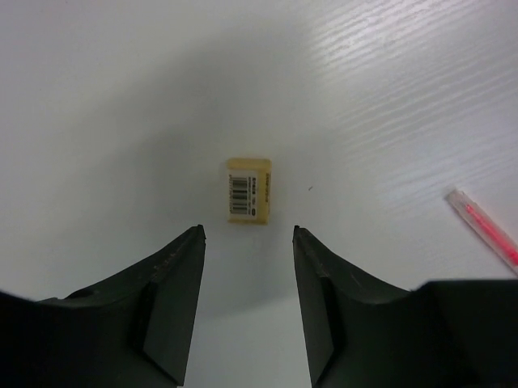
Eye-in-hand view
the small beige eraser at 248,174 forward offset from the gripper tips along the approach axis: 1 inch
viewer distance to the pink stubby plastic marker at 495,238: 7 inches
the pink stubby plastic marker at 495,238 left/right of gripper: right
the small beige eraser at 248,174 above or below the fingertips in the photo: above
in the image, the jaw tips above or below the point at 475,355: above
